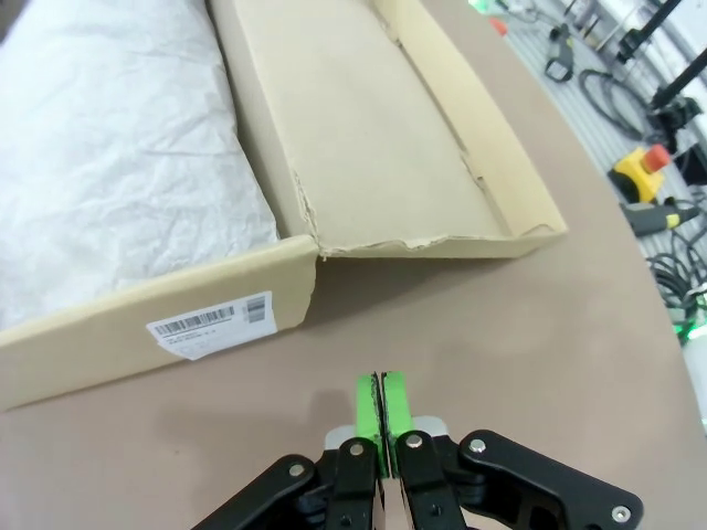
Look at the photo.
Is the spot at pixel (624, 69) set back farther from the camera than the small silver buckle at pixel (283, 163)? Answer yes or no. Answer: I'd need a view that shows the small silver buckle, and this one doesn't.
